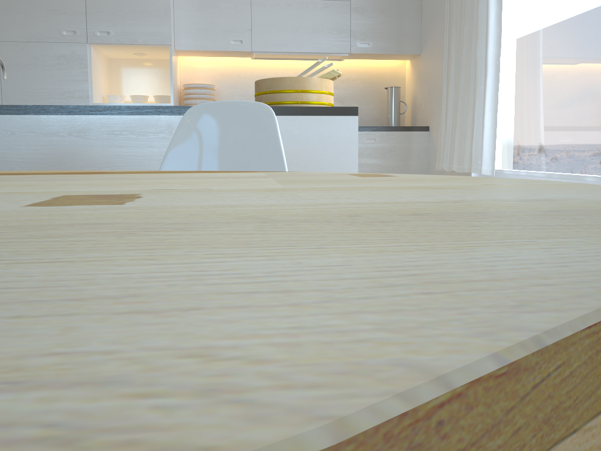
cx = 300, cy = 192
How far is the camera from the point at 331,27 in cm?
420

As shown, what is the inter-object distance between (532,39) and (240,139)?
7.17 feet

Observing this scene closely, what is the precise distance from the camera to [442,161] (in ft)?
12.2

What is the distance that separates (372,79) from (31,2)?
9.05 feet

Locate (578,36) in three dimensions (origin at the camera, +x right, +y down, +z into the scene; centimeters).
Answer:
(134, -75, 251)

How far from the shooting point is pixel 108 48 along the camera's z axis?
3.93 metres

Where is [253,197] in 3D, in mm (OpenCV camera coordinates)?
(-36, 4, 397)

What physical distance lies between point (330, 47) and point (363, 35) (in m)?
0.29

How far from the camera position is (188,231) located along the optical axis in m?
0.23

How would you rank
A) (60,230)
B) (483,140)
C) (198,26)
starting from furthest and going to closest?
1. (198,26)
2. (483,140)
3. (60,230)

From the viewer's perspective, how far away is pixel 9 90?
12.2 feet

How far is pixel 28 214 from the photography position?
0.30 m

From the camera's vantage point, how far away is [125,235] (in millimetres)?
221

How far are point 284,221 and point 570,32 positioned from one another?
2780 mm

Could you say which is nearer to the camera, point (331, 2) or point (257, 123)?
point (257, 123)

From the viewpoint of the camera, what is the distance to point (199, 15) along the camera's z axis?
160 inches

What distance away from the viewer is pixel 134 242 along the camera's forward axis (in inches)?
8.1

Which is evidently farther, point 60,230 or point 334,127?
point 334,127

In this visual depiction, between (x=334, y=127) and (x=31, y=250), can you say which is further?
(x=334, y=127)

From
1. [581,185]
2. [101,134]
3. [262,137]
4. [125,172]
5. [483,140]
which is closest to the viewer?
[581,185]

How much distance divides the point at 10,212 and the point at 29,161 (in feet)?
6.60

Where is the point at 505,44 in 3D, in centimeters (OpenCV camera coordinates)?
(125, -90, 317)

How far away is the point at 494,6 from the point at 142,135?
2150mm
